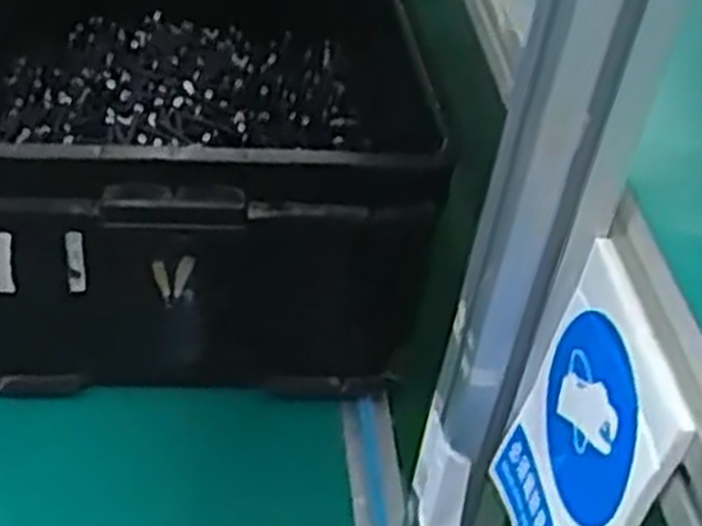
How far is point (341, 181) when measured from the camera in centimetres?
72.6

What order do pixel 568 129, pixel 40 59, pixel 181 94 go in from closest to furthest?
pixel 568 129
pixel 181 94
pixel 40 59

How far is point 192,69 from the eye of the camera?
3.655 ft

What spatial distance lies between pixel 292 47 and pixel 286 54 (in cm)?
1.4

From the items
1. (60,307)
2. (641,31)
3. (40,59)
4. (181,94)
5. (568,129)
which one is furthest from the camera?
(40,59)

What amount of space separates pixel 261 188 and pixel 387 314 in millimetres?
161

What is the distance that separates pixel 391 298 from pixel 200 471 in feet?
0.706

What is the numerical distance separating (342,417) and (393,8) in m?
0.565

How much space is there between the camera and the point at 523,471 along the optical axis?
0.477 metres

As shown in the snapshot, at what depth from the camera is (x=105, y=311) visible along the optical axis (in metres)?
0.818

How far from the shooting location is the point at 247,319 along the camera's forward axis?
33.01 inches

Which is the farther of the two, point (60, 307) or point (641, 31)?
point (60, 307)

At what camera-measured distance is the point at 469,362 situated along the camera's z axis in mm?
467

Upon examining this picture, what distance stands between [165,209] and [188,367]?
0.197 m

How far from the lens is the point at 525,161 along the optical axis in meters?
0.411

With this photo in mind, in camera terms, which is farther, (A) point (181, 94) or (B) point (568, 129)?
(A) point (181, 94)

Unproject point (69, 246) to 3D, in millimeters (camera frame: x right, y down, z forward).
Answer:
(-215, -13, 763)

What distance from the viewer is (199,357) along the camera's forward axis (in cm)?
86.1

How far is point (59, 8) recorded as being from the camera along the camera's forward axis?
1240 mm

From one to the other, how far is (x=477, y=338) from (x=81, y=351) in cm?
48.0

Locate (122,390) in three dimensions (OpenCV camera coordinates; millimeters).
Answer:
(-198, 111, 869)

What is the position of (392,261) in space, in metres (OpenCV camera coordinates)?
(0.032, -0.001, 0.785)

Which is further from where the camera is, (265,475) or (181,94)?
(181,94)
